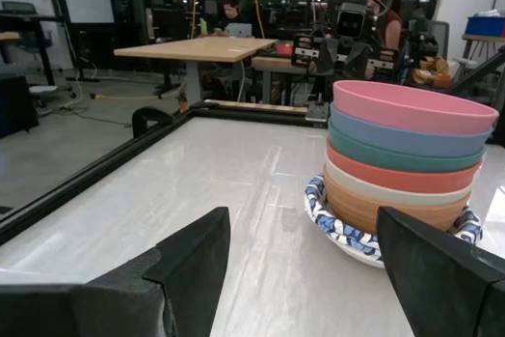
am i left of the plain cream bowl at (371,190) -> Yes
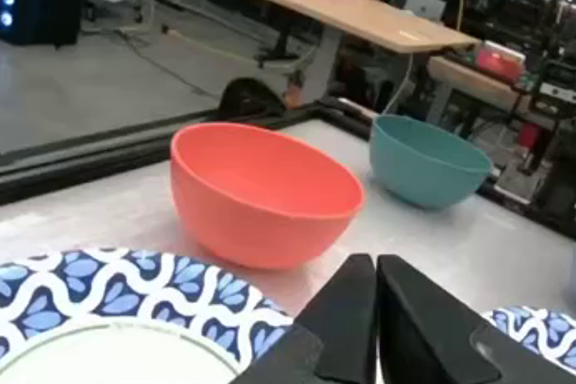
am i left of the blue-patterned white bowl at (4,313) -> No
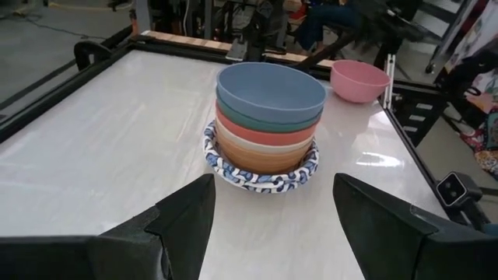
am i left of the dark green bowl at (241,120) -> No
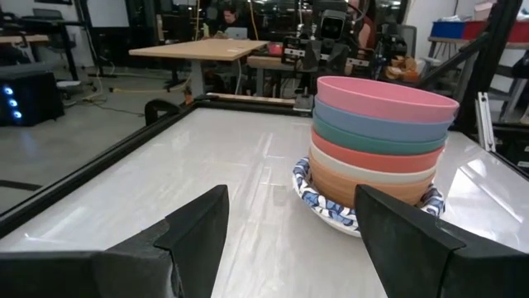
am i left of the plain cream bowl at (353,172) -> Yes
